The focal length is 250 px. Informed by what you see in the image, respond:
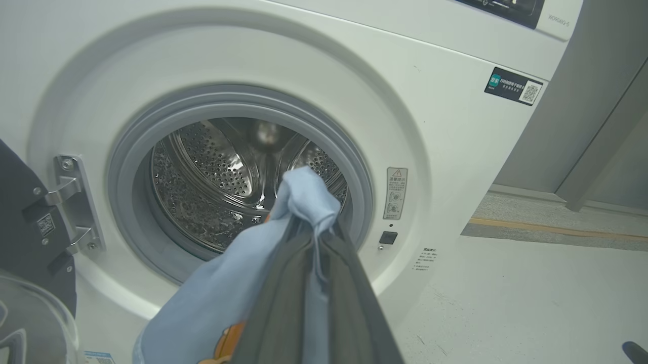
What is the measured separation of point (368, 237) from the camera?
36.3 cm

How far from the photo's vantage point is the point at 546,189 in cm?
155.7

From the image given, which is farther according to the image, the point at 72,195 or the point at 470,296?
the point at 470,296

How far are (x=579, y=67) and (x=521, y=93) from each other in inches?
57.56

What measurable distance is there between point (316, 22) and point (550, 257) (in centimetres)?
160.0

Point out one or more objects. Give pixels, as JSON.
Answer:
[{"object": "steel drum", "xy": [212, 172]}]

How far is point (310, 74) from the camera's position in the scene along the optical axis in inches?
9.11

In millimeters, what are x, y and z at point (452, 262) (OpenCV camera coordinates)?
(558, 374, 1062)

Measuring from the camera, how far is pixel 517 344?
30.97 inches

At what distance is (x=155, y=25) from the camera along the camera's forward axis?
0.195 metres

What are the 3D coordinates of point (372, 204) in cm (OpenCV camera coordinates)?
(6.6, 3.8, 33.1)

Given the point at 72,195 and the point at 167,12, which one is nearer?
the point at 167,12

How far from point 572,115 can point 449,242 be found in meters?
1.557

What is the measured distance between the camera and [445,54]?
0.225m

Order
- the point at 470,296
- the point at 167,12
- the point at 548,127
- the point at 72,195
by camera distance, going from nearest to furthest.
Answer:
the point at 167,12, the point at 72,195, the point at 470,296, the point at 548,127

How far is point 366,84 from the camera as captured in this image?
0.781 feet

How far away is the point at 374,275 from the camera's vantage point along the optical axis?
406 millimetres

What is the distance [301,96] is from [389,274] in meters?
0.308
